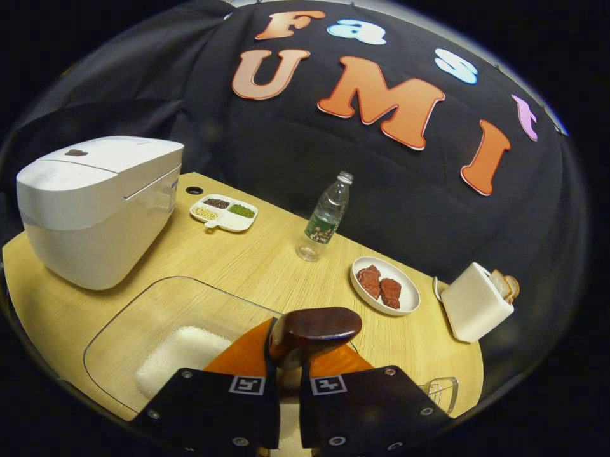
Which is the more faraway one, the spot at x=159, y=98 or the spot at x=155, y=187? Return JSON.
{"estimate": "spot at x=159, y=98"}
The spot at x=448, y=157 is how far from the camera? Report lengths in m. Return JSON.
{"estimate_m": 0.516}
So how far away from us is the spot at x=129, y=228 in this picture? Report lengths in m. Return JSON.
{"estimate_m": 0.193}
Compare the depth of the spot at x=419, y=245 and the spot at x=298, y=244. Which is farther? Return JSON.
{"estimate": "spot at x=419, y=245"}
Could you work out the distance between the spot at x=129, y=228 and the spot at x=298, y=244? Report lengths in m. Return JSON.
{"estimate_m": 0.360}
